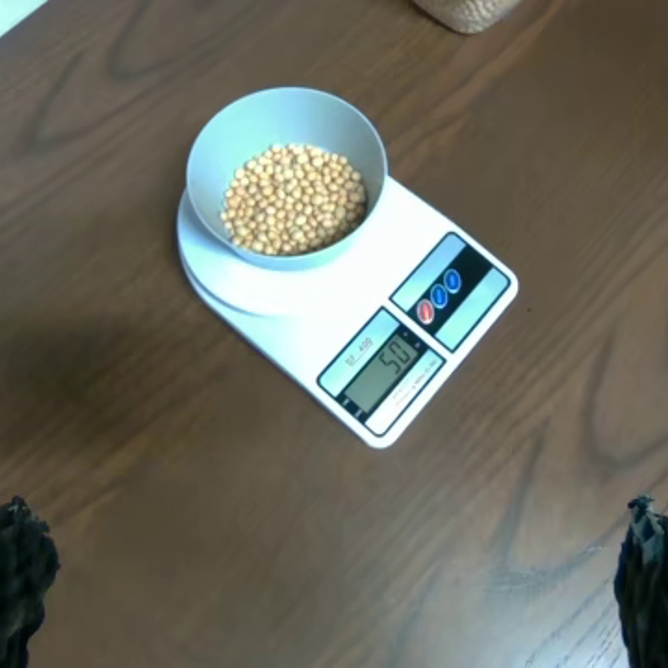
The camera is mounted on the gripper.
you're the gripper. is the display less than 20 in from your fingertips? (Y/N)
Y
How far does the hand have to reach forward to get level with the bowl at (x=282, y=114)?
13.6 in
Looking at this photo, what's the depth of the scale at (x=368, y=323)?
15.6 in
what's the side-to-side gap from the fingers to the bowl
1.4 in to the left
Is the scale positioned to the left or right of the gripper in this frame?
Right
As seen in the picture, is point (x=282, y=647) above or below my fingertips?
Below
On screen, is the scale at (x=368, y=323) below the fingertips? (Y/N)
N
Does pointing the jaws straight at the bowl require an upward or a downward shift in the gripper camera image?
Up
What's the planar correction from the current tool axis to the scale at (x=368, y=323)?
0.8 in to the right and 3.8 in down
